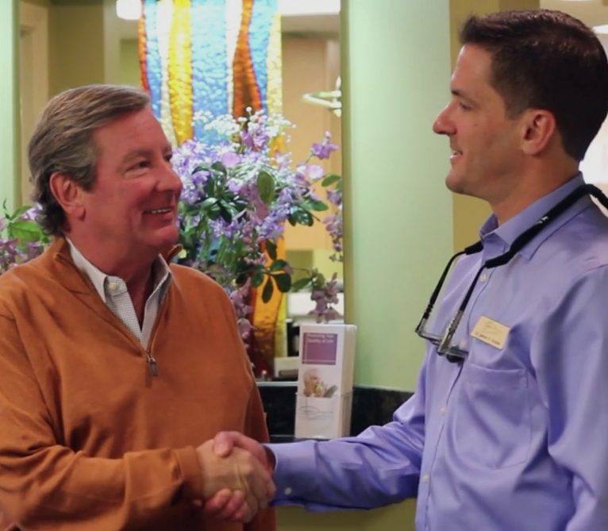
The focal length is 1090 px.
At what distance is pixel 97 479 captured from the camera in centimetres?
158

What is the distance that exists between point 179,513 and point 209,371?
24cm

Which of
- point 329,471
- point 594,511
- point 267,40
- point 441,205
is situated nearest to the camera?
point 594,511

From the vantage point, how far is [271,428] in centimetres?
282

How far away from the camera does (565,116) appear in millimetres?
1570

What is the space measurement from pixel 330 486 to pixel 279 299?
3.67ft

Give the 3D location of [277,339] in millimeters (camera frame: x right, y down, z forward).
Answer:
(-72, 199, 2941)

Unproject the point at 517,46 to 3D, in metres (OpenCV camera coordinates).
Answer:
(0.31, -0.32, 1.59)

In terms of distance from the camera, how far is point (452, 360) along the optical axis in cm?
162

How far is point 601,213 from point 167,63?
1.72 metres

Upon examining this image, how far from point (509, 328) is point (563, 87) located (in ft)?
1.18

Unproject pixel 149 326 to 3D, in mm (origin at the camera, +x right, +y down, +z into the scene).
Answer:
(-253, 100, 1781)

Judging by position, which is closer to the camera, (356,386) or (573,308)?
(573,308)

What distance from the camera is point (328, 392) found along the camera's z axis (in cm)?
269

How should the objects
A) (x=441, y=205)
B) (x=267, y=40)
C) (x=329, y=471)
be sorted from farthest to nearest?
(x=267, y=40) → (x=441, y=205) → (x=329, y=471)

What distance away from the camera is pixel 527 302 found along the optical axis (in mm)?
1496

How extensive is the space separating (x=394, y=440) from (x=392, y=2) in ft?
4.12

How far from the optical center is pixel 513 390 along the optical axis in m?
1.47

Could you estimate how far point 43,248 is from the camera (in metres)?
2.70

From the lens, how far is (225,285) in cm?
280

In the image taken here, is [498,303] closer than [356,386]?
Yes

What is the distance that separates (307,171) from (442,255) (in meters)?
0.53

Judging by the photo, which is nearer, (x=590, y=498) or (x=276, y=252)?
(x=590, y=498)
